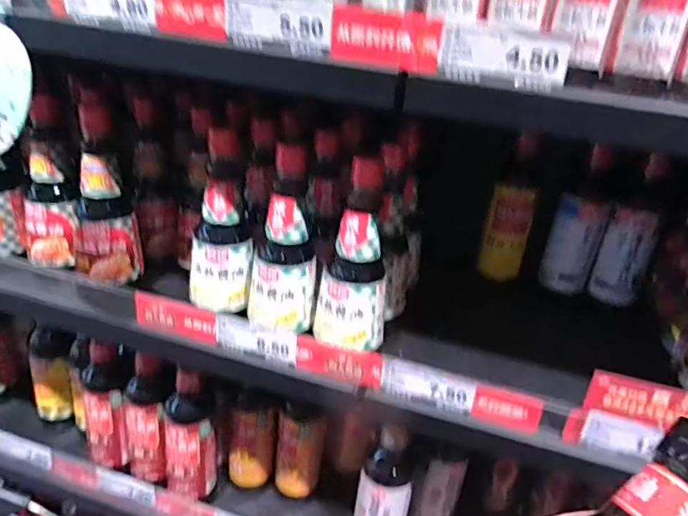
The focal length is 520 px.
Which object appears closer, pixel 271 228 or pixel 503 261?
pixel 271 228

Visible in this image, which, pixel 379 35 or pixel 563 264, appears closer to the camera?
pixel 379 35

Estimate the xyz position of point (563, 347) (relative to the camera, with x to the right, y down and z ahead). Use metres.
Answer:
(0.302, 0.124, 0.703)

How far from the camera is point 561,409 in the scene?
46.0cm

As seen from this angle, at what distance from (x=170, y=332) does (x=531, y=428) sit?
14.96 inches

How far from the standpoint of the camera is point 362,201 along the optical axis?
47.9 cm

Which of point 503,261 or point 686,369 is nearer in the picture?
point 686,369

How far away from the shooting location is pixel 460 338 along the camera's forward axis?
713 mm

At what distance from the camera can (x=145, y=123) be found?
0.630 m

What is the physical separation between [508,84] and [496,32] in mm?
37

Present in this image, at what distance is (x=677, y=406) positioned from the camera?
16.73 inches

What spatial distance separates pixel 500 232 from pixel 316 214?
0.259 metres

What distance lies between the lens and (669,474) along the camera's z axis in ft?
0.757

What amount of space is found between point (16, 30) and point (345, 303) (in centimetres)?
34.8

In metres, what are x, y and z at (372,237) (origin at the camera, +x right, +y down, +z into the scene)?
(0.027, -0.019, 0.489)

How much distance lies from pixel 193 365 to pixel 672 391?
486 millimetres

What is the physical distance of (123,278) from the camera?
595mm

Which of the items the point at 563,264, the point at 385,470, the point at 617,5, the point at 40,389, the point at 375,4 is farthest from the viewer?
the point at 40,389

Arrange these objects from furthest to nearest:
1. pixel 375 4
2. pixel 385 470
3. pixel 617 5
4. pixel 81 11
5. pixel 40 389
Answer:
pixel 40 389, pixel 385 470, pixel 81 11, pixel 375 4, pixel 617 5

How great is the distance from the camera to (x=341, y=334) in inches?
20.39

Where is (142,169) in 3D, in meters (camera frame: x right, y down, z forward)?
(-0.245, -0.108, 0.638)

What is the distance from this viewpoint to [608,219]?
643 mm

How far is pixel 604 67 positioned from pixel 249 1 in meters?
0.273
